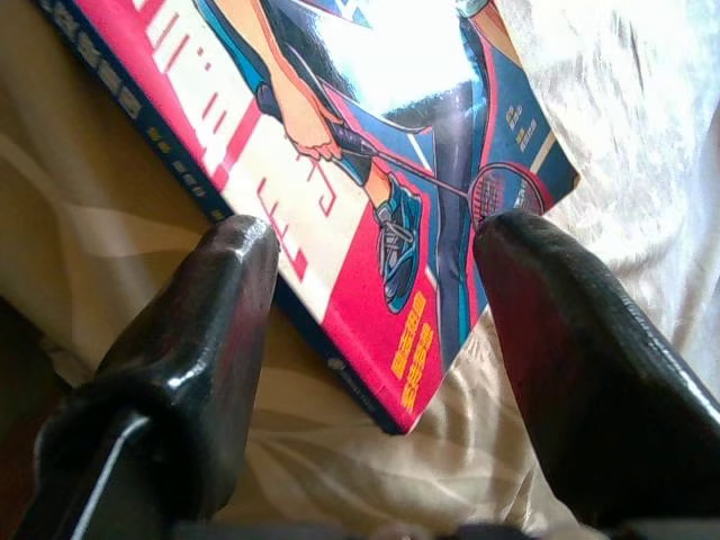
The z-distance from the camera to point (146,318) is 6.2cm.
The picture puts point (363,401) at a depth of 14.9cm.
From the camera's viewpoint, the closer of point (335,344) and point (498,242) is point (498,242).
